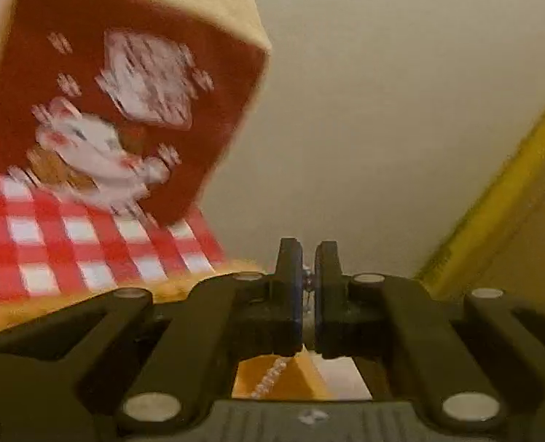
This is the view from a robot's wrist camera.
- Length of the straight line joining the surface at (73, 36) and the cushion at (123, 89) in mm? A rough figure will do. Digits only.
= 66
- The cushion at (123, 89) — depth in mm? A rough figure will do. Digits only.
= 453
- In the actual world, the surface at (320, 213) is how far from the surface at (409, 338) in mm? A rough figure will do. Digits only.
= 1074
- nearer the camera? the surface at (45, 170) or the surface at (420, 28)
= surface at (45, 170)
